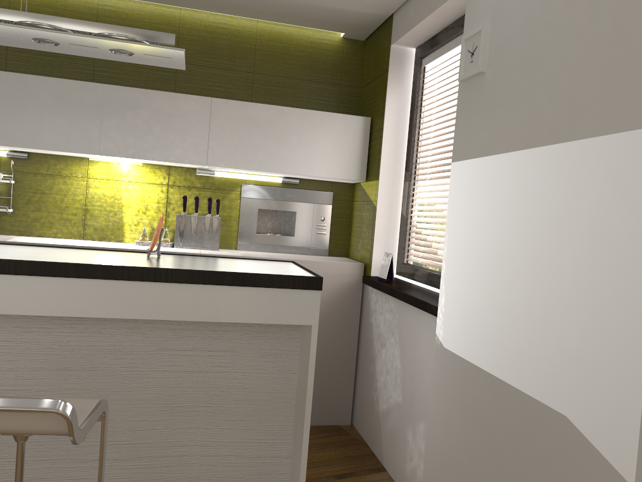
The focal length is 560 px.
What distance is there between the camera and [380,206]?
11.8ft

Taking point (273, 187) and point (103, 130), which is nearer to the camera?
point (103, 130)

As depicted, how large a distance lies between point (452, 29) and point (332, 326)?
1930 millimetres

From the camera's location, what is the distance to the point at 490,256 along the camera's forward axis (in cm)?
199

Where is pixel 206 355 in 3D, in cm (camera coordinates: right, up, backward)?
(-48, -48, -236)

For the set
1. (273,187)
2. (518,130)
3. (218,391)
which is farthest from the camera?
(273,187)

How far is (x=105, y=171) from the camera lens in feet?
12.2

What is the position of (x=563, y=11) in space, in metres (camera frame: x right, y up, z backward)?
(0.73, 0.69, -1.68)

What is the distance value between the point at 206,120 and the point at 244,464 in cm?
209

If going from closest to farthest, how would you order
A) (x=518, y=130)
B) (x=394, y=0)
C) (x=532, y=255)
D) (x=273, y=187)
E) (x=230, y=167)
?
1. (x=532, y=255)
2. (x=518, y=130)
3. (x=394, y=0)
4. (x=230, y=167)
5. (x=273, y=187)

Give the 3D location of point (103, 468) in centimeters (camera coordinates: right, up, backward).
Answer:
(-72, -75, -185)

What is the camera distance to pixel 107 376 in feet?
7.45

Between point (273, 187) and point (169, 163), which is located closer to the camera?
point (169, 163)

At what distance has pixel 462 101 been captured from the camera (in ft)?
7.49

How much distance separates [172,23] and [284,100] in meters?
0.90

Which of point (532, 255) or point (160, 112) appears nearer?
point (532, 255)

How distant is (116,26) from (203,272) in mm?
1071

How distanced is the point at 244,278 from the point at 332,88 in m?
2.29

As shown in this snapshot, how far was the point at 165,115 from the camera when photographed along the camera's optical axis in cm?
348

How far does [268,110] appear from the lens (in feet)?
11.9

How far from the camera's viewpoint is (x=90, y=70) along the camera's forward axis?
3671 mm

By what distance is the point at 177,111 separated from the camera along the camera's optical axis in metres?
3.49

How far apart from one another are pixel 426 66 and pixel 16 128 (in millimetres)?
2489
